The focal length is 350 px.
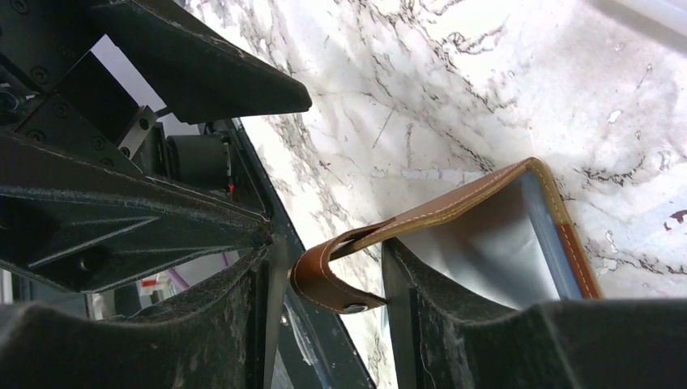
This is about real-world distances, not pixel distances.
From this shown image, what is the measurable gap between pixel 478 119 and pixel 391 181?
0.066 m

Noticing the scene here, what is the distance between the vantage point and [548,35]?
13.8 cm

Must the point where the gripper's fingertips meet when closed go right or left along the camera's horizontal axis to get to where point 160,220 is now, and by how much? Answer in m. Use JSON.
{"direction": "left", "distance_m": 0.056}

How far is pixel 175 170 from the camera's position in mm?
346

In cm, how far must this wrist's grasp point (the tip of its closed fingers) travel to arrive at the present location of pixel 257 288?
5.5

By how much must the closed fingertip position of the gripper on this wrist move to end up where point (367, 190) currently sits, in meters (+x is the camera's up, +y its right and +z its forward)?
(0.023, 0.020, 0.084)

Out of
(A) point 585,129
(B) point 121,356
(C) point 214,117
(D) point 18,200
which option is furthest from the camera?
(C) point 214,117

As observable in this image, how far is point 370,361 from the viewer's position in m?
0.253

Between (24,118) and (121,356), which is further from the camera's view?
(24,118)

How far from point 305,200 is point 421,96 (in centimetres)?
14.1

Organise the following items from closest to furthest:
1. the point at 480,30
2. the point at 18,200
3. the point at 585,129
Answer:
1. the point at 18,200
2. the point at 585,129
3. the point at 480,30

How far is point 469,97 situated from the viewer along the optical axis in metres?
0.168

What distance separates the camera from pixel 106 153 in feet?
0.483

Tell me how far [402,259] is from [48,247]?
0.396ft

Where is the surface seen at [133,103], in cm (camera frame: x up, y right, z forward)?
(4.8, -10.9, 17.9)

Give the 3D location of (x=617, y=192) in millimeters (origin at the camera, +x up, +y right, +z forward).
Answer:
(1, 99, 127)

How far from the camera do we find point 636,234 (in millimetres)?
124

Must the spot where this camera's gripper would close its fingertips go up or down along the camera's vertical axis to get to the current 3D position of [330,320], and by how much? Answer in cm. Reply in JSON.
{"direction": "down", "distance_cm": 8.3}

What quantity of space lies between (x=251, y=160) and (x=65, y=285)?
252mm

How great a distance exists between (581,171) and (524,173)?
0.067 ft

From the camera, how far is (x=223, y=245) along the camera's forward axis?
128 mm

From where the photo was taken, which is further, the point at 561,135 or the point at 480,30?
the point at 480,30

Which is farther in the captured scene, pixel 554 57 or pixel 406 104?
pixel 406 104

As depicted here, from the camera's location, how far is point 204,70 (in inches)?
6.18

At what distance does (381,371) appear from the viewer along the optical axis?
245 mm

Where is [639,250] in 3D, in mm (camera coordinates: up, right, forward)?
(-19, 105, 124)

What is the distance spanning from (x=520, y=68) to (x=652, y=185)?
0.066 meters
